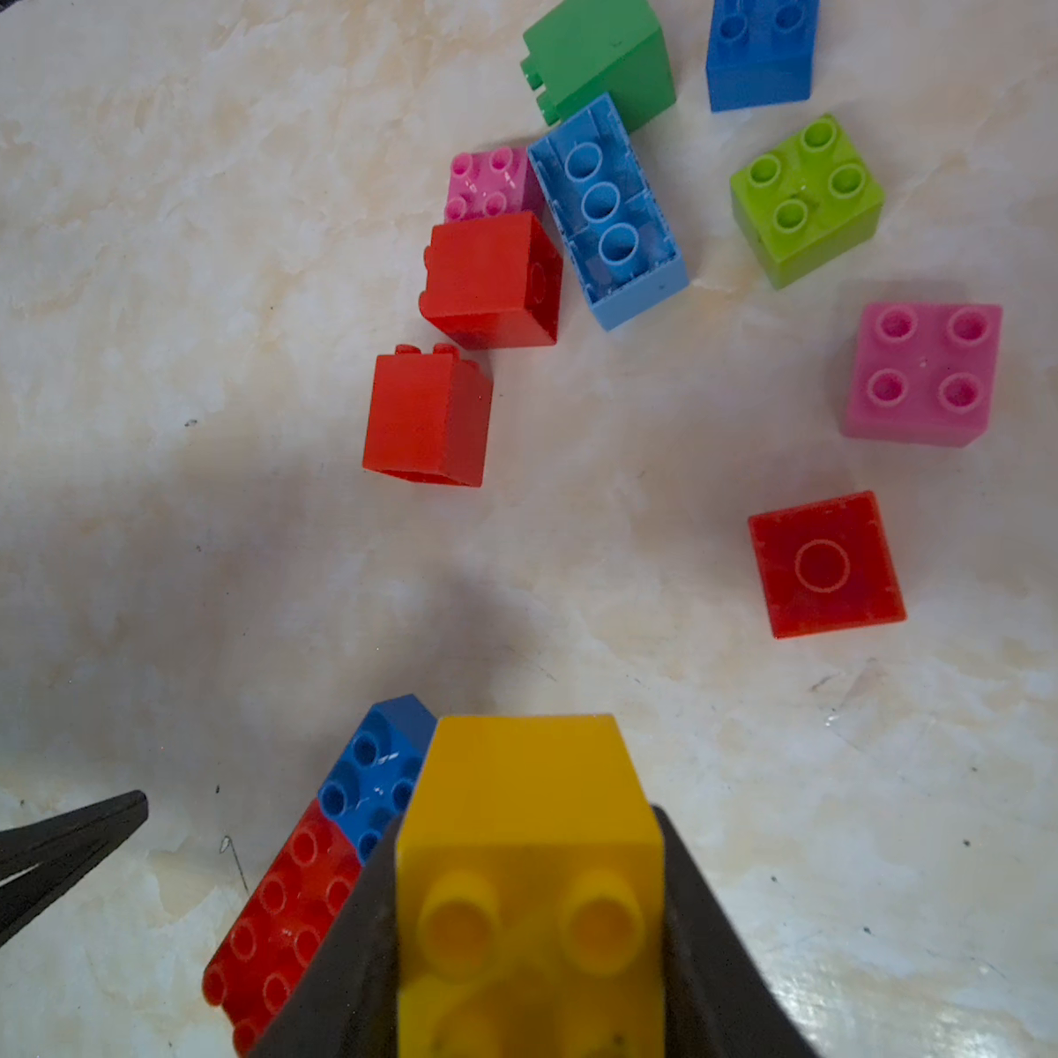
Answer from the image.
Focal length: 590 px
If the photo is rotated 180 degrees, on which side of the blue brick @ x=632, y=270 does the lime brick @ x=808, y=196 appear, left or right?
Left.
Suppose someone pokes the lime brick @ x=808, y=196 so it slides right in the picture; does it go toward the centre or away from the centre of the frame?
Away from the centre.
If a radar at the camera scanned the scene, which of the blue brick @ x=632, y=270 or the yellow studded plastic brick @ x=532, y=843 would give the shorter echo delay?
The yellow studded plastic brick.
